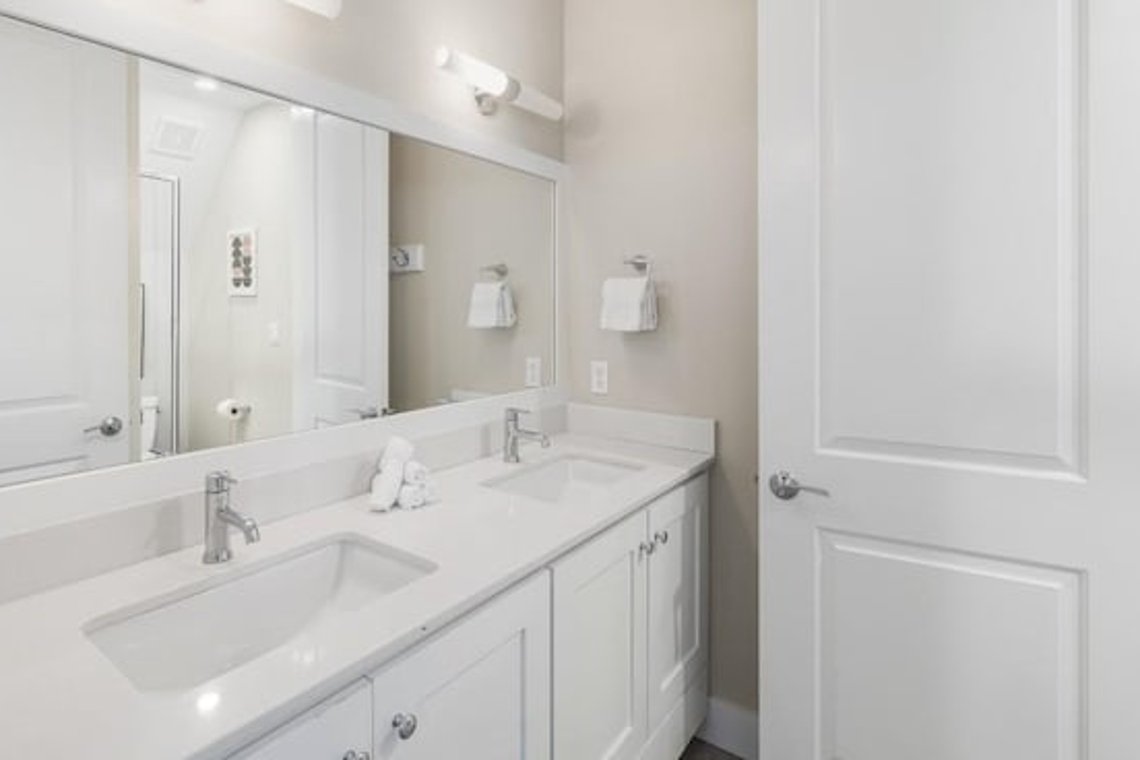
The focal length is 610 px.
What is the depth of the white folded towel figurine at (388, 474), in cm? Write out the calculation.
Endpoints: (403, 437), (378, 511)
Real size ~ 18.2 cm
Size in the image = sqrt((403 - 378)**2 + (511 - 437)**2) = 78 px
Distance from the camera = focal length * real size / size in the image = 610 * 18.2 / 78 = 142.3 cm
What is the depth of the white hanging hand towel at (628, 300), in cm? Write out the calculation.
Endpoints: (600, 303), (656, 303)
Real size ~ 18.3 cm
Size in the image = 656 - 600 = 56 px
Distance from the camera = focal length * real size / size in the image = 610 * 18.3 / 56 = 199.3 cm
